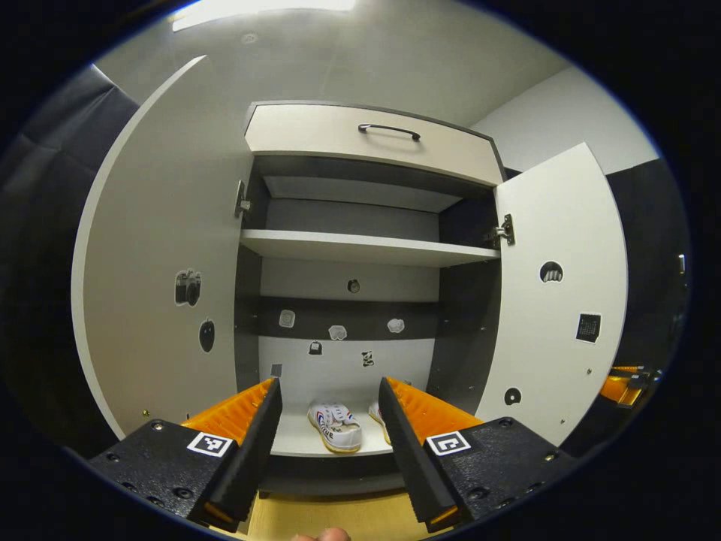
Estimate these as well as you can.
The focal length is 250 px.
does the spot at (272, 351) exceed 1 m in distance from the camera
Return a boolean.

False

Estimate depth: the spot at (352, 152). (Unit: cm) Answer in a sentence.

The spot at (352, 152) appears at a camera distance of 35.2 cm.

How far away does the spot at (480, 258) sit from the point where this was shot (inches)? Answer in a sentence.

Relative to the camera, the spot at (480, 258) sits at a depth of 17.4 in.

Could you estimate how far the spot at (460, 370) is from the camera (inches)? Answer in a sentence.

From the lens, the spot at (460, 370) is about 20.1 in away.

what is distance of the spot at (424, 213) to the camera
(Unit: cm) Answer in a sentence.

From the viewpoint of this photo, the spot at (424, 213) is 68.9 cm away.

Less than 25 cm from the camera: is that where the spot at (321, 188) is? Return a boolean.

False

